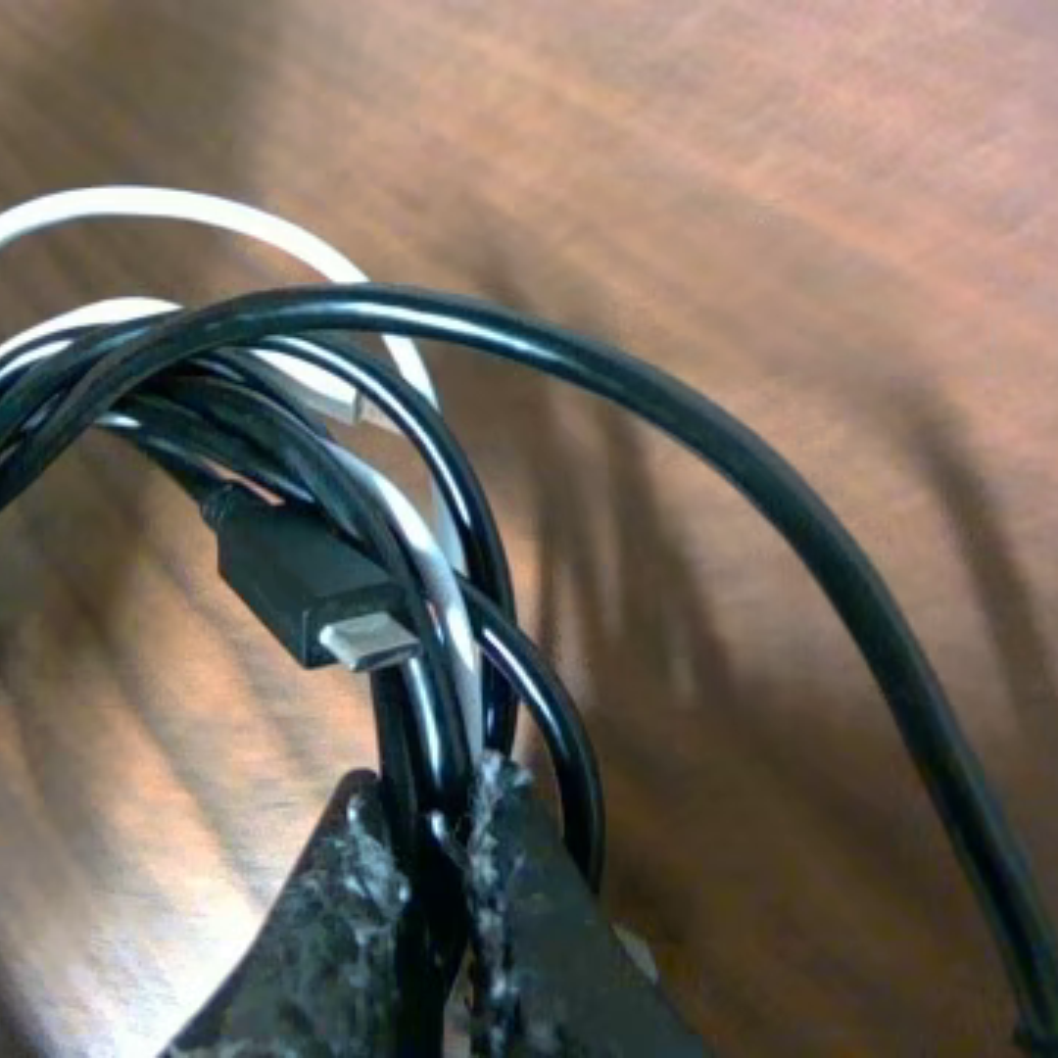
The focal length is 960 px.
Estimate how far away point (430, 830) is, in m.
0.09
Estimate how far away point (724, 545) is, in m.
0.12
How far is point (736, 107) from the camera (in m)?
0.14
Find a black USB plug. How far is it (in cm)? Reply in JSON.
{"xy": [318, 592], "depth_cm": 9.0}
